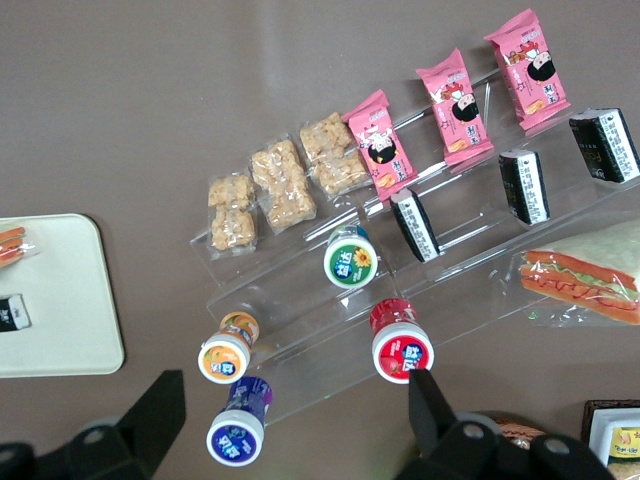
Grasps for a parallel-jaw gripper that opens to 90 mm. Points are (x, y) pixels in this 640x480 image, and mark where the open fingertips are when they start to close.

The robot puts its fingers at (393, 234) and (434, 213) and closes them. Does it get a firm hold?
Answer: Yes

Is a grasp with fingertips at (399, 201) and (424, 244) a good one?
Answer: No

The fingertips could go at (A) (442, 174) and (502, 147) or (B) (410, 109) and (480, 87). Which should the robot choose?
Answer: B

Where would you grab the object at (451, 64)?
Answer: [[417, 131], [484, 101]]

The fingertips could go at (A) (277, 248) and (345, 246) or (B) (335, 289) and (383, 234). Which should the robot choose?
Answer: B

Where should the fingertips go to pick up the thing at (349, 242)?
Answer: [[316, 257], [384, 254]]

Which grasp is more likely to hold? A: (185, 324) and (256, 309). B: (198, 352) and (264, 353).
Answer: B

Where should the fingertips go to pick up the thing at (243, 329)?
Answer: [[200, 332], [258, 364]]

